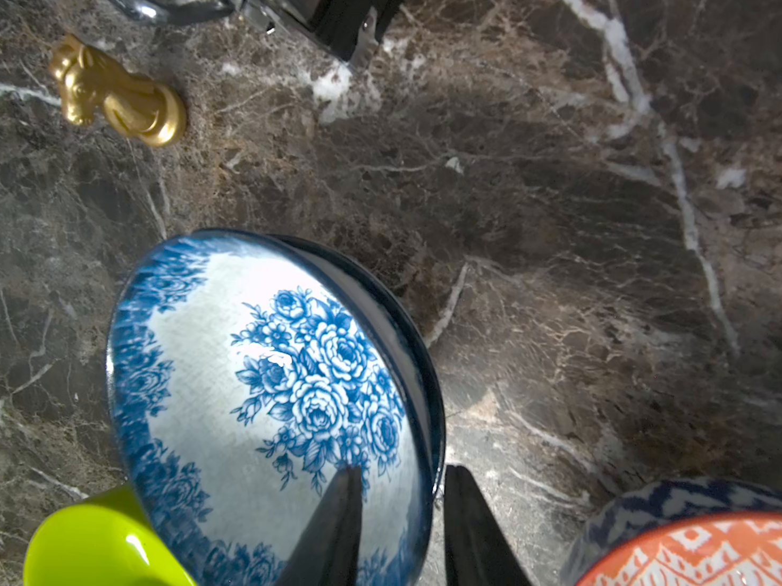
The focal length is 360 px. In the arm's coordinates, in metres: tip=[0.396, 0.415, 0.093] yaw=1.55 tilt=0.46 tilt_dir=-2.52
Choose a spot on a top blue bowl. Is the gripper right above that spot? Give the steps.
Top blue bowl: pixel (251, 390)
Going straight down, the gripper lands at: (445, 377)
Gap right in the image ≈ -0.075 m
Gap up in the image ≈ -0.001 m
Image right, in the arm's axes = (cos(yaw), sin(yaw)) = (cos(1.55), sin(1.55)) = (0.021, 1.000)
Image up, in the arm's axes = (-sin(yaw), cos(yaw)) = (-1.000, 0.021)
Move = gap right * image right + gap up * image up = -0.075 * (0.021, 1.000) + (-0.001) * (-1.000, 0.021) = (-0.001, -0.075) m
Goal = tip + move = (0.396, 0.415) + (-0.001, -0.075) = (0.395, 0.340) m
Distance to move = sqrt((-0.001)^2 + (-0.075)^2) = 0.075 m
Lined up (within 0.02 m)? 0.075 >= 0.02, so no
